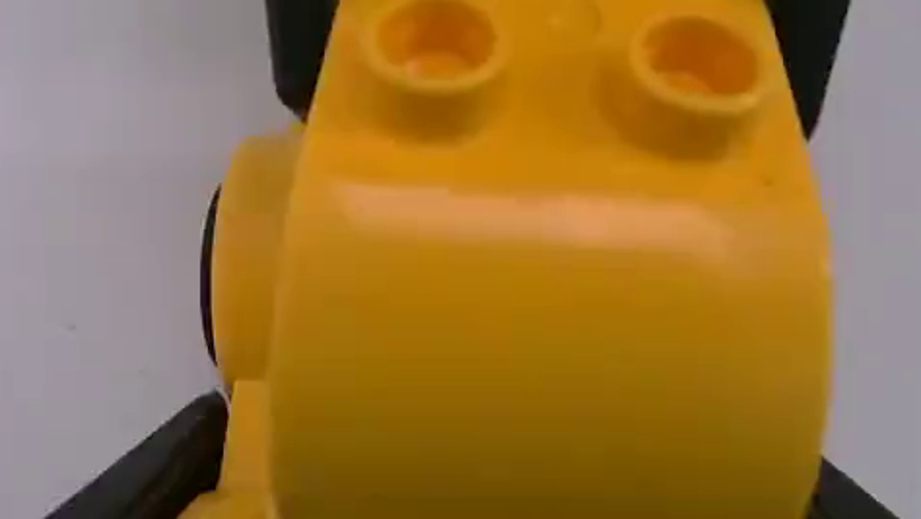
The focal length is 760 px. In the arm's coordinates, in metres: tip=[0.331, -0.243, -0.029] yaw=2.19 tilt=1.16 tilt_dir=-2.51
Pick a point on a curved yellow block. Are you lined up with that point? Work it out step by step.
Curved yellow block: pixel (545, 366)
Spot straight below the gripper: (469, 434)
Gap right in the image ≈ 0.006 m
Gap up in the image ≈ -0.014 m (measured parallel to the ground, though from here the point appears above the landing spot)
Image right, in the arm's axes = (cos(yaw), sin(yaw)) = (cos(2.19), sin(2.19)) = (-0.580, 0.814)
Image up, in the arm's axes = (-sin(yaw), cos(yaw)) = (-0.814, -0.580)
Move = gap right · image right + gap up · image up = 0.006 · (-0.580, 0.814) + (-0.014) · (-0.814, -0.580) = (0.008, 0.013) m
New position = tip + move = (0.331, -0.243) + (0.008, 0.013) = (0.339, -0.230) m
Distance to move = √(0.008² + 0.013²) = 0.015 m
Lined up (within 0.02 m)? 0.015 < 0.02, so yes
